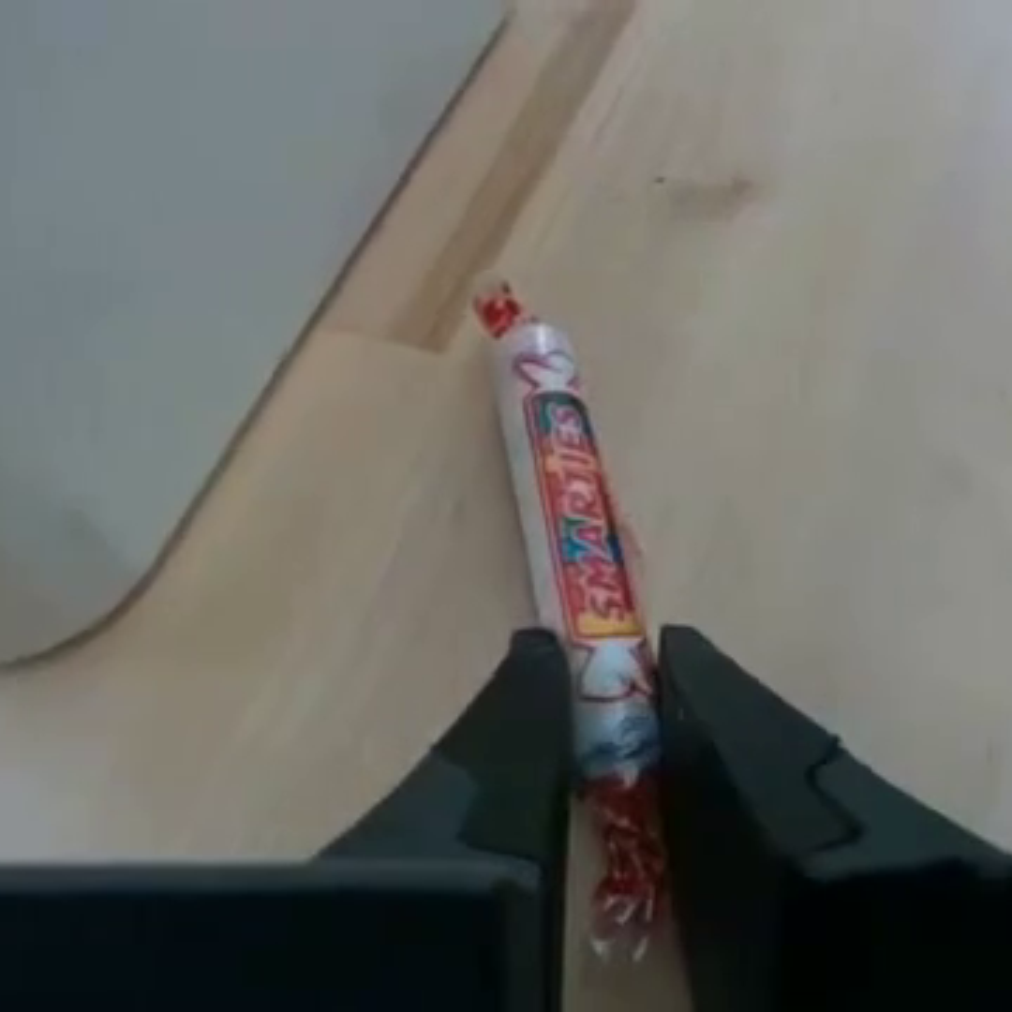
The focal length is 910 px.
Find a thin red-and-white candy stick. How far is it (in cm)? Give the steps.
Position in the image: (577, 549)
Opposite edges: (532, 316), (648, 941)
Apparent size = √((648 − 532)² + (941 − 316)²) = 636 px
Real size ≈ 7.6 cm
Distance = focal length × real size / apparent size = 910 × 7.6 / 636 = 10.9 cm
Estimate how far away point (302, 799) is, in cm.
10.3
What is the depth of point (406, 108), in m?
0.150
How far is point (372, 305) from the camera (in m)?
0.139
